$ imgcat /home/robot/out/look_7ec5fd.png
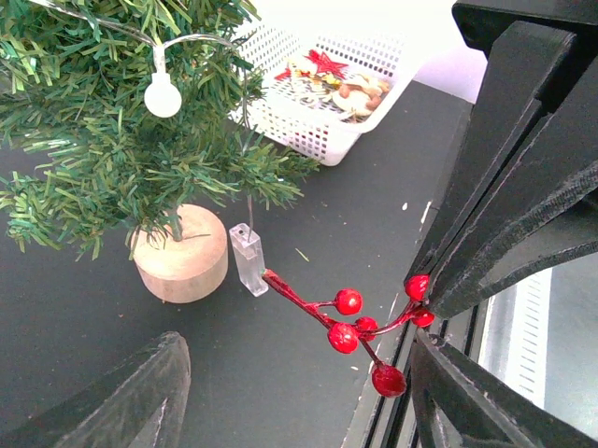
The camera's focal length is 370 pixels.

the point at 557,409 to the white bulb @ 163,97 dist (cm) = 45.3
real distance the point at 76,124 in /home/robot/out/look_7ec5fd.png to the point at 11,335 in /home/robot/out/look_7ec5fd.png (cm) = 23.8
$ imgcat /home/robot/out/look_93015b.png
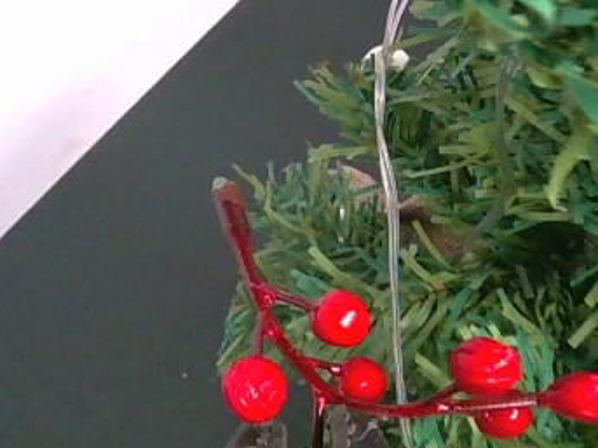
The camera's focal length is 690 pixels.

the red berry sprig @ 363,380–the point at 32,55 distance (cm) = 54.8
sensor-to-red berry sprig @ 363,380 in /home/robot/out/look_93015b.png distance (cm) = 9.9
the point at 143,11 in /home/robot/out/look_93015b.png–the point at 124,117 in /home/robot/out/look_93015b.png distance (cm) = 10.3
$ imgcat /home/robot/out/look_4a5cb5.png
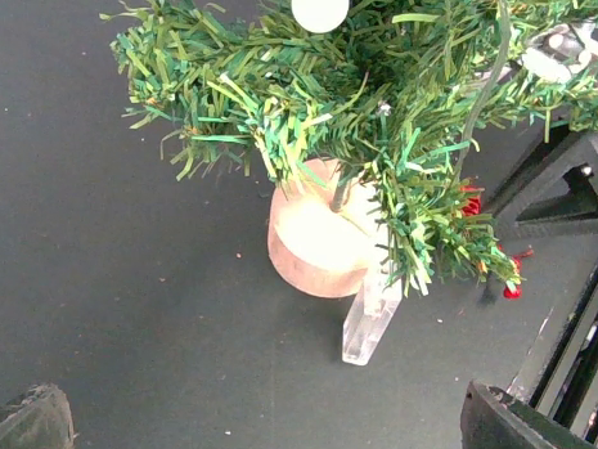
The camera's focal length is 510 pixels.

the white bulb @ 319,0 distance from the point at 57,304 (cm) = 30.8
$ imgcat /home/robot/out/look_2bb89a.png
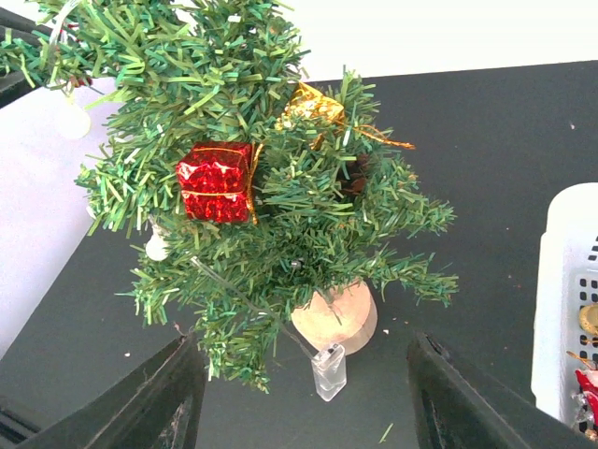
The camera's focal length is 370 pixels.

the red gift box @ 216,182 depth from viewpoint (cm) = 17.8
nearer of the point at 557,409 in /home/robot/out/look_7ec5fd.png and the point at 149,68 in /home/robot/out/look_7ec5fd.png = point at 149,68 in /home/robot/out/look_7ec5fd.png
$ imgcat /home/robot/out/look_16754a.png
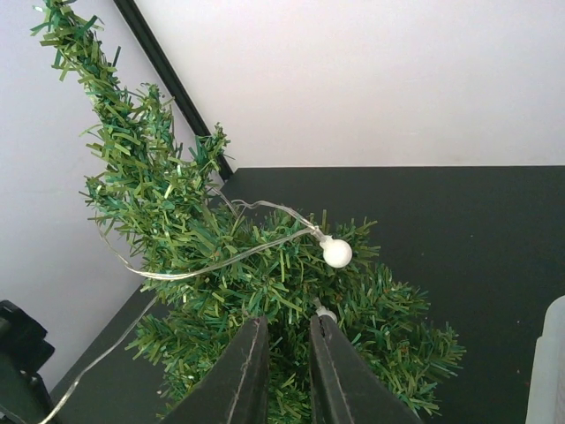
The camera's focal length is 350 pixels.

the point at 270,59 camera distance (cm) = 70.9
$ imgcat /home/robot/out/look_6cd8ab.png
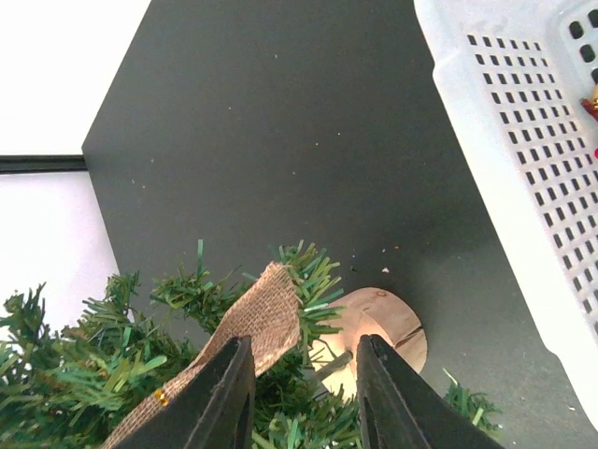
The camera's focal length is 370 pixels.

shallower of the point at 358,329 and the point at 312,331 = point at 312,331
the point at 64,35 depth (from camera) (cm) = 53.0
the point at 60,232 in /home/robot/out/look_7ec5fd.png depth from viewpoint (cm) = 18.1
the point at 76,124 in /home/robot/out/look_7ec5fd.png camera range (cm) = 23.0
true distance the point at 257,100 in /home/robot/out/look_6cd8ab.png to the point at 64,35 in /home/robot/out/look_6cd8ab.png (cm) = 34.8
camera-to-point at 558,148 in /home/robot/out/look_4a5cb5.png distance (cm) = 30.8
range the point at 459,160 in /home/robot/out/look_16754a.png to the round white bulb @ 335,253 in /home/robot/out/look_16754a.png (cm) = 59.7
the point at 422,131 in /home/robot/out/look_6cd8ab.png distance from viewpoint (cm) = 28.8
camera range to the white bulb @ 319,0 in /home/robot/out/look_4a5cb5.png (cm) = 13.9
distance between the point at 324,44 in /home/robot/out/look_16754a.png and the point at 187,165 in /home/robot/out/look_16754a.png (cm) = 55.8
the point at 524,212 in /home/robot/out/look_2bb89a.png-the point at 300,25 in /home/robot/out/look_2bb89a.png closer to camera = point at 524,212 in /home/robot/out/look_2bb89a.png
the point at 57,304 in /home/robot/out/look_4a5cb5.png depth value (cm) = 35.7
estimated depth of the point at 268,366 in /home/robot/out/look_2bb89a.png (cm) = 44.9
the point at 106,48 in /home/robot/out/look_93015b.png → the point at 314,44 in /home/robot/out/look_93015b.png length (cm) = 19.9
